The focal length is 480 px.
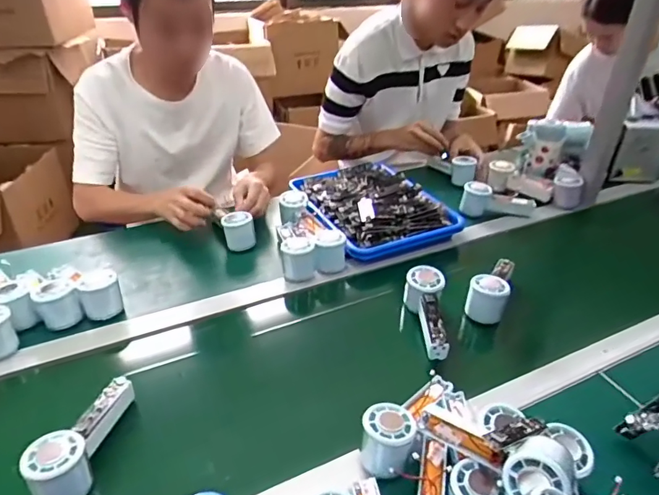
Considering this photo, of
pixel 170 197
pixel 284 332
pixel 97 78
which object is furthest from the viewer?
pixel 284 332

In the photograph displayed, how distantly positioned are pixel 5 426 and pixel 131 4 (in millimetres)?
775

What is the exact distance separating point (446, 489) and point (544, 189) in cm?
78.2

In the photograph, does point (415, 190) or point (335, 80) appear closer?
point (415, 190)

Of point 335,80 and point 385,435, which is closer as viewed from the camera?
point 385,435

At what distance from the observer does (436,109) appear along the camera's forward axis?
143.7cm

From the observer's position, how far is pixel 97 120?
100.8 centimetres

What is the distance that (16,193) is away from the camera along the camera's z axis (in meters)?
1.989

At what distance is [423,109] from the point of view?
135.0cm

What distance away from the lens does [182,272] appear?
86.3cm

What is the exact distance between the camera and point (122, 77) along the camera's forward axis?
100.8 centimetres

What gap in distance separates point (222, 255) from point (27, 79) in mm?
1923

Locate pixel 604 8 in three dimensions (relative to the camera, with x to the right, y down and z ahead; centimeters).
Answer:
(76.8, -66.6, 132.5)

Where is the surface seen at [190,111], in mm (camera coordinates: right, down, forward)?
(-317, -311, 1084)

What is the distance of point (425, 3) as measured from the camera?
114.1 centimetres

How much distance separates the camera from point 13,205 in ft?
6.468

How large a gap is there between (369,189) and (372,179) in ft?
0.133

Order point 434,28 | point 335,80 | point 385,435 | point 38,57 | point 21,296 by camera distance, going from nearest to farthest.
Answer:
point 385,435 < point 21,296 < point 434,28 < point 335,80 < point 38,57

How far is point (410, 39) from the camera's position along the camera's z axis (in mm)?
1224

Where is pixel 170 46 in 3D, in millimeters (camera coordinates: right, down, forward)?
(-307, -388, 915)

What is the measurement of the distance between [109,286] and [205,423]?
0.968 m

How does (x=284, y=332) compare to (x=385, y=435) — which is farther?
(x=284, y=332)

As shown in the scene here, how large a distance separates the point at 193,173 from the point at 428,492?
91.3cm
